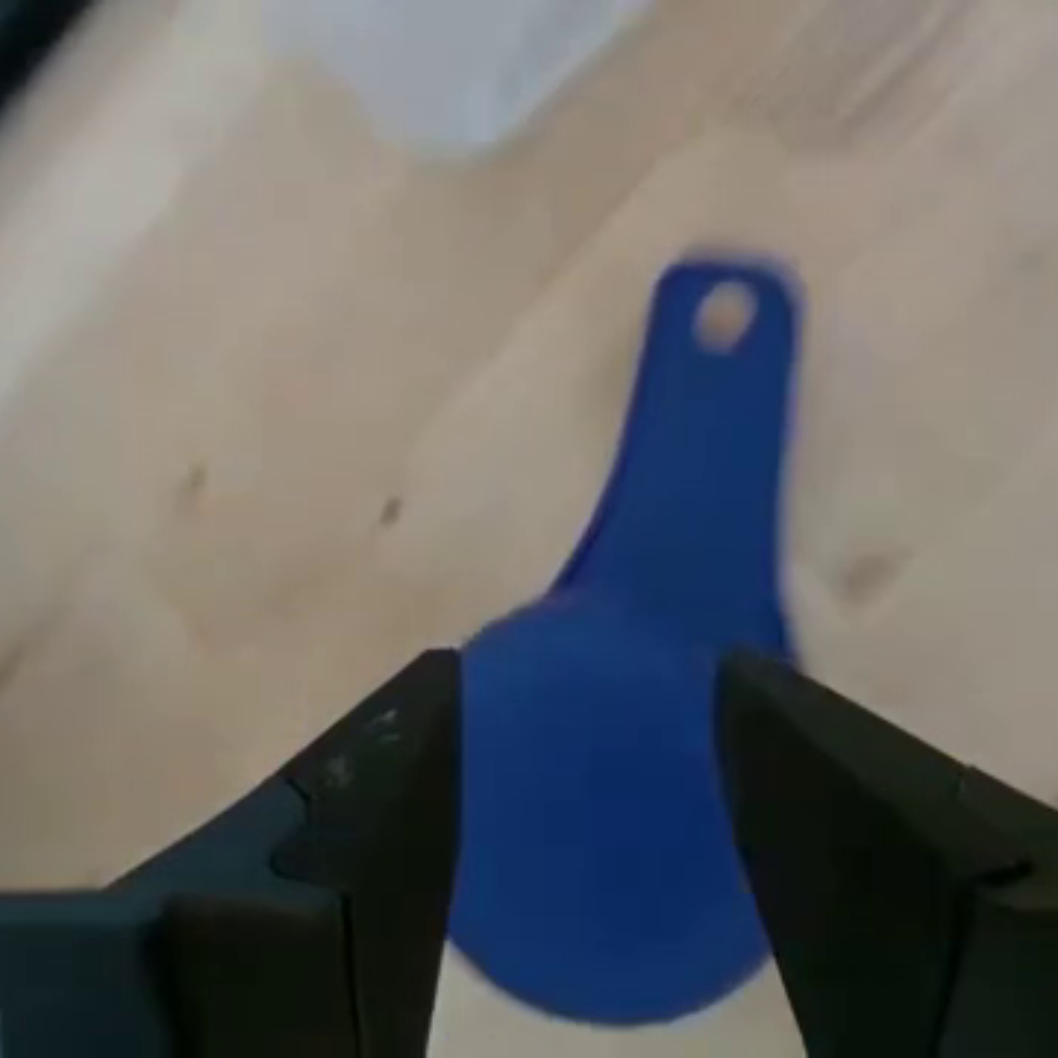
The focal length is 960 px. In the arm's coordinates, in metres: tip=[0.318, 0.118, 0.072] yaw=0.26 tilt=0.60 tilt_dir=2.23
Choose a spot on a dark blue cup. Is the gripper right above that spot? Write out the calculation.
Dark blue cup: at (618, 794)
Where the gripper would land: (645, 710)
Error right in the picture ~ -0.006 m
Error up in the picture ~ -0.013 m
Picture right, in the arm's axes = (cos(yaw), sin(yaw)) = (cos(0.26), sin(0.26)) = (0.966, 0.257)
Picture up, in the arm's axes = (-sin(yaw), cos(yaw)) = (-0.257, 0.966)
Move = error right * picture right + error up * picture up = -0.006 * (0.966, 0.257) + (-0.013) * (-0.257, 0.966) = (-0.002, -0.014) m
Target = tip + move = (0.318, 0.118) + (-0.002, -0.014) = (0.316, 0.104) m
Distance to move = sqrt((-0.002)**2 + (-0.014)**2) = 0.014 m
Lined up (within 0.02 m)? 0.014 < 0.02, so yes
